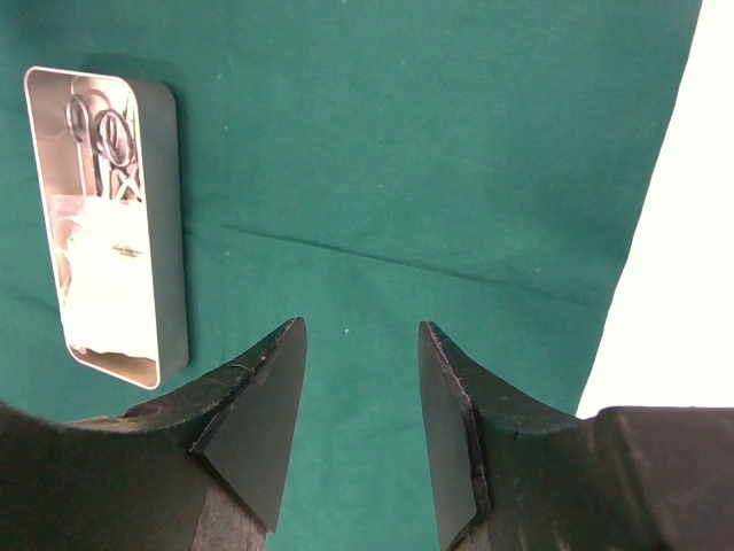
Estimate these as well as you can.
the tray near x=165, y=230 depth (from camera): 10.9 inches
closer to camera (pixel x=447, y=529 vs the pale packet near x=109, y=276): Pixel x=447, y=529
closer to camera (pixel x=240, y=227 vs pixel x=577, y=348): Pixel x=577, y=348
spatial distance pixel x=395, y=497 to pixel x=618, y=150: 9.6 inches
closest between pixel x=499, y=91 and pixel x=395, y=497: Pixel x=499, y=91
